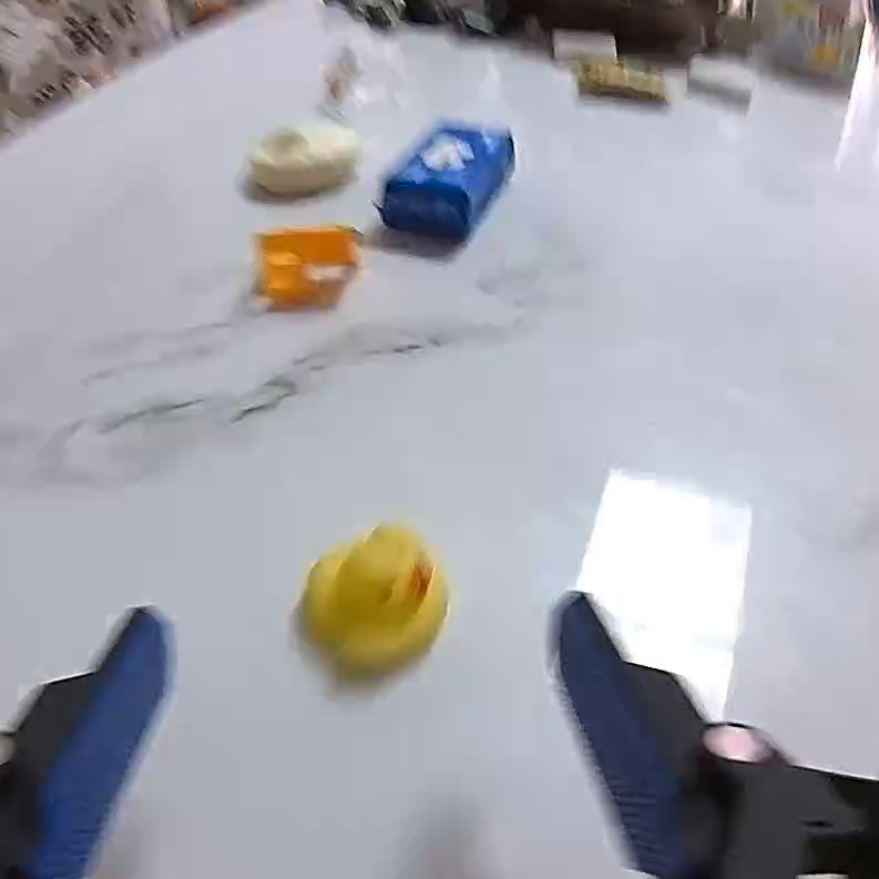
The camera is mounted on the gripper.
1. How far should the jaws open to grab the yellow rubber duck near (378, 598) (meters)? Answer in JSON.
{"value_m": 0.040}
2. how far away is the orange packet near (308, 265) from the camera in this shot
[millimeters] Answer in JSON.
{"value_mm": 276}
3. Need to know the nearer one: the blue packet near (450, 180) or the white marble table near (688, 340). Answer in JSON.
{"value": "white marble table"}
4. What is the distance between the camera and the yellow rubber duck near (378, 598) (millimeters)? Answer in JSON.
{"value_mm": 164}
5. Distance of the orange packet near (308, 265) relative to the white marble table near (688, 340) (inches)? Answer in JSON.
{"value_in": 6.2}
